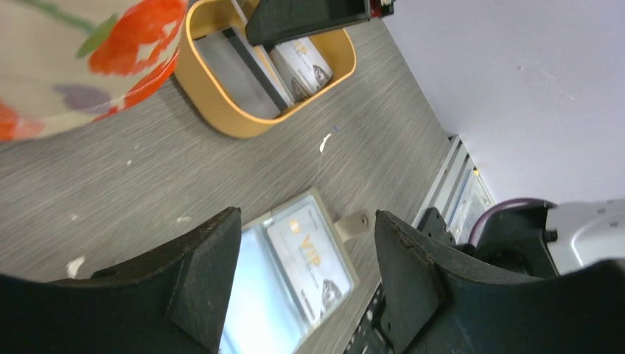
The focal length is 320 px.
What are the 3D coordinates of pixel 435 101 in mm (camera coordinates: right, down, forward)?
(217, -137, 558)

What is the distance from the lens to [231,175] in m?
0.251

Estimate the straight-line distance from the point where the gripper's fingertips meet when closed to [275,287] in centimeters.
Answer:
11.1

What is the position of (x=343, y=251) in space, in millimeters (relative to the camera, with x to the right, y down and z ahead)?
(30, 69, 302)

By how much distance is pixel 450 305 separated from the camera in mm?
69

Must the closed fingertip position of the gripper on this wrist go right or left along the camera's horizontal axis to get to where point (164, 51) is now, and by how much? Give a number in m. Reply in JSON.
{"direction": "left", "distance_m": 0.053}

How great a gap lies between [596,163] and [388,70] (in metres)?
0.360

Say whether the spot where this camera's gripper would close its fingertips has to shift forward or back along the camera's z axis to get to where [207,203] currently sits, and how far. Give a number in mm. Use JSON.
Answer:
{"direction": "forward", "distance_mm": 82}

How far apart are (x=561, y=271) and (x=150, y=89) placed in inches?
12.21

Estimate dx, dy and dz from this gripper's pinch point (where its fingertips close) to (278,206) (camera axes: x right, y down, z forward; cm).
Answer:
(-2.6, 0.5, 11.8)

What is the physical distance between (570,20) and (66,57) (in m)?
0.559

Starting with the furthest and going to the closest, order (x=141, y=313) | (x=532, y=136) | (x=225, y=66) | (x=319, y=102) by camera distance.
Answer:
(x=532, y=136) → (x=319, y=102) → (x=225, y=66) → (x=141, y=313)

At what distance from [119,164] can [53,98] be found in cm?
10.6

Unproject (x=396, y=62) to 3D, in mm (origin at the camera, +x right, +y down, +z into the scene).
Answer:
(132, -184, 499)

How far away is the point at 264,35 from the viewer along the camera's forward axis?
0.204m

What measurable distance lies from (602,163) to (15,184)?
689mm

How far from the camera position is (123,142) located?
20.5 centimetres

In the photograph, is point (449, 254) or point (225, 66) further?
point (225, 66)

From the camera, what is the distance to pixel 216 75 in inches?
10.00

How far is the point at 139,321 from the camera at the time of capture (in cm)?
6.2

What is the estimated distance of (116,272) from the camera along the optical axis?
0.075 meters

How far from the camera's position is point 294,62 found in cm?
31.9

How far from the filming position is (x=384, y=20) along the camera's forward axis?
51.6 cm

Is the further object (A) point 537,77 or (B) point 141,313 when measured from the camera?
(A) point 537,77

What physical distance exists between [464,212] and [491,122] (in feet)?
0.555

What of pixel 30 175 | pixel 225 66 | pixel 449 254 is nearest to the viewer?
pixel 449 254

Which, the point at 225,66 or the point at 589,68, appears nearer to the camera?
the point at 225,66
